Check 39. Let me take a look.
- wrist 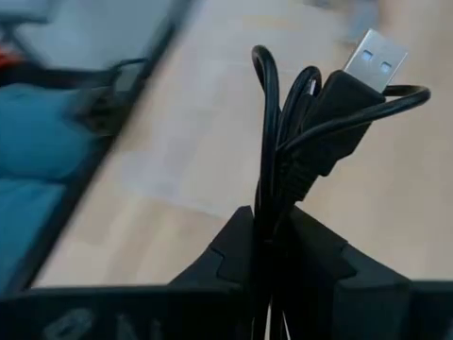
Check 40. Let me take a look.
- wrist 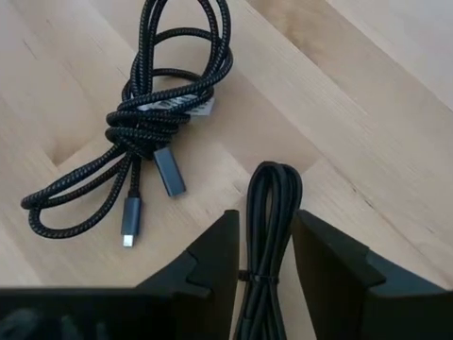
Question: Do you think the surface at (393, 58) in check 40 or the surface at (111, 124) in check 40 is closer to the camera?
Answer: the surface at (111, 124) in check 40

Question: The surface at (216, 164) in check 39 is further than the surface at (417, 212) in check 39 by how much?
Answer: about 6.2 cm

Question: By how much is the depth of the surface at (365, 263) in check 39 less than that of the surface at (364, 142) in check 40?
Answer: 14.6 cm

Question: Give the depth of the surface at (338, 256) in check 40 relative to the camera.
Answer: about 6.8 cm

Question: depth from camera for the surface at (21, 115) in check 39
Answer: about 62.5 cm

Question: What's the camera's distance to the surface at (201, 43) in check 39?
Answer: about 39.7 cm

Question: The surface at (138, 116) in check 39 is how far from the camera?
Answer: about 37.5 cm

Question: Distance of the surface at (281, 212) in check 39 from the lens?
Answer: about 9.3 cm

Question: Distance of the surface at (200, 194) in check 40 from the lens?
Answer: about 20.5 cm

